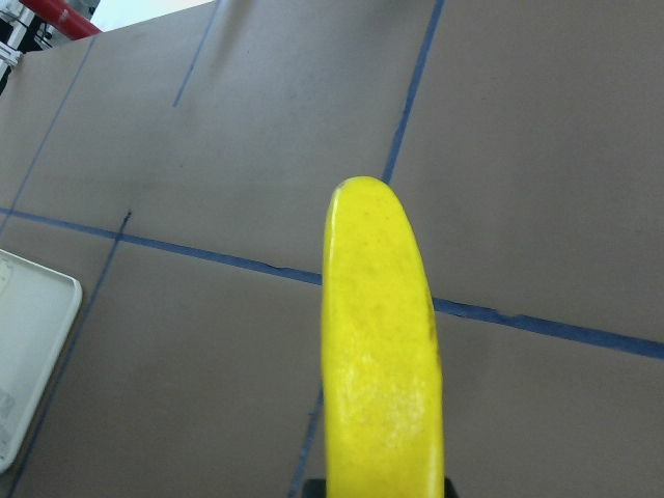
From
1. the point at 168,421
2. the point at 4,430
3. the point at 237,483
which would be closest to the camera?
the point at 237,483

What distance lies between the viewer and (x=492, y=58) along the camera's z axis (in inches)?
16.86

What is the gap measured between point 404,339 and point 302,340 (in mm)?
310

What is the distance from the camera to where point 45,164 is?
89.9cm

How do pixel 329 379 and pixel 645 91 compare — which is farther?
pixel 645 91

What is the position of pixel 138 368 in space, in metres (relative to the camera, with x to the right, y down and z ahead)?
(-0.220, 0.138, 0.543)

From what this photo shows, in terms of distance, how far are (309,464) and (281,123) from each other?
0.364 metres

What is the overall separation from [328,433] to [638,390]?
0.247 metres

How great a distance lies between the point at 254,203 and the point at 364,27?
9.17 inches

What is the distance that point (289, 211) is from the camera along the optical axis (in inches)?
19.68

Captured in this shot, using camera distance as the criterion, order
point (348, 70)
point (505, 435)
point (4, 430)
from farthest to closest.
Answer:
point (4, 430) → point (348, 70) → point (505, 435)

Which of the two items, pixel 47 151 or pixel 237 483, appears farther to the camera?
pixel 47 151

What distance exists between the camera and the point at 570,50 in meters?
0.390

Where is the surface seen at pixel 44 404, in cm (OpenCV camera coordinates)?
(-37.7, 20.4, 62.3)

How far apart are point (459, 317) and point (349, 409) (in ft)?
0.838

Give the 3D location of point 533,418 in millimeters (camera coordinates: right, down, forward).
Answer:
(130, 111, 311)

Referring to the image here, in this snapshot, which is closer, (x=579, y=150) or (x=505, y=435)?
(x=505, y=435)

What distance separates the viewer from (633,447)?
277 mm

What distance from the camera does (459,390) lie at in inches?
13.47

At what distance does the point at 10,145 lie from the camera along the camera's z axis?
1.039m

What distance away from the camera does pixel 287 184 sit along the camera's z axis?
0.516 metres

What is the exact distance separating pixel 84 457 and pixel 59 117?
2.235 ft

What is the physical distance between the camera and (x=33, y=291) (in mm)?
738
